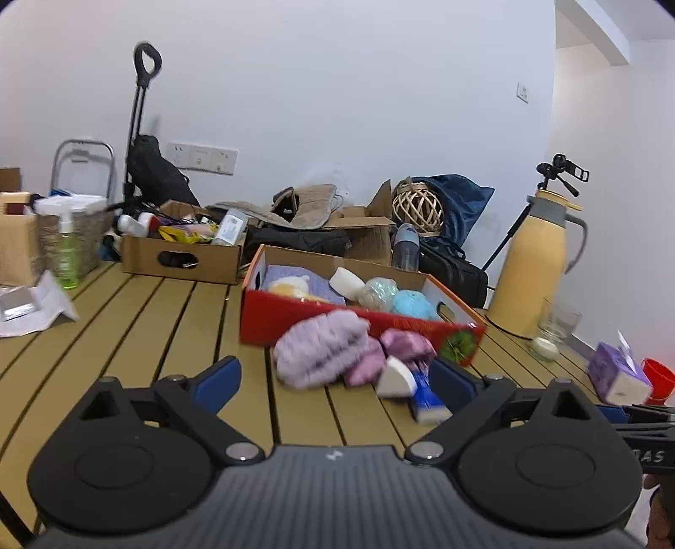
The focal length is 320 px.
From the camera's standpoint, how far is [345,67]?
3.143 feet

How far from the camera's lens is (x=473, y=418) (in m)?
0.071

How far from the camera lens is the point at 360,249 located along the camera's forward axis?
2.612ft

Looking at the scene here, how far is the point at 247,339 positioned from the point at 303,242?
12.24 inches

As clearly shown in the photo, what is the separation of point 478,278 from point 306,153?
721 millimetres

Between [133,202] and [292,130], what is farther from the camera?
[292,130]

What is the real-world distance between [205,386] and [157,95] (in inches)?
45.96

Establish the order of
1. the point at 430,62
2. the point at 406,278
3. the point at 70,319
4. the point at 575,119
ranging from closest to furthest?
the point at 70,319
the point at 406,278
the point at 430,62
the point at 575,119

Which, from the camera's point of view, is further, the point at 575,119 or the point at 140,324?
the point at 575,119

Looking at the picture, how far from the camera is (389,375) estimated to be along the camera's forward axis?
1.052ft

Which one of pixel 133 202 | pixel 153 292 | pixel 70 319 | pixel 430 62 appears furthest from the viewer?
pixel 430 62

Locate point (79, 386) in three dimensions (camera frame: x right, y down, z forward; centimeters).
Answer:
(-24.6, 10.0, 21.3)

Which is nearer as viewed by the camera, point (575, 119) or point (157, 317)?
point (157, 317)

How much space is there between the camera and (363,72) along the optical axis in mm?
977

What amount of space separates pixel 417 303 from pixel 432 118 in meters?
0.916

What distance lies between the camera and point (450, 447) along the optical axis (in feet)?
0.200

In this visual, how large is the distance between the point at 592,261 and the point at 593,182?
0.543 m

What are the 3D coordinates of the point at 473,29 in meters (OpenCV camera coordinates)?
(0.619, -1.133, 0.970)

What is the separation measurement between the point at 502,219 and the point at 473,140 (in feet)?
1.325

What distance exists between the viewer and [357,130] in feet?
3.467

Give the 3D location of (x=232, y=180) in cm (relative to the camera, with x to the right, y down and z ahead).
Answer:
(-36.4, -35.6, 102.3)

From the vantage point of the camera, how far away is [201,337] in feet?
1.180

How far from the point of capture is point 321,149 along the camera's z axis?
41.50 inches
